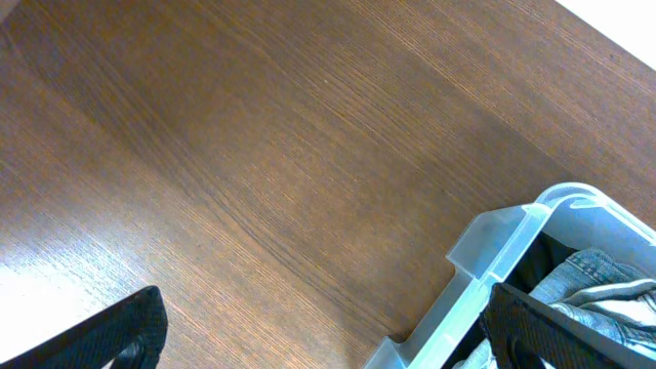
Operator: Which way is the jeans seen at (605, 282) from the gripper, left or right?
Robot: right
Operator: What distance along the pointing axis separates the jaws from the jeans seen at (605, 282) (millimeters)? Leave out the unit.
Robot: 183
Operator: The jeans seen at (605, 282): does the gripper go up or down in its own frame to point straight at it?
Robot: down
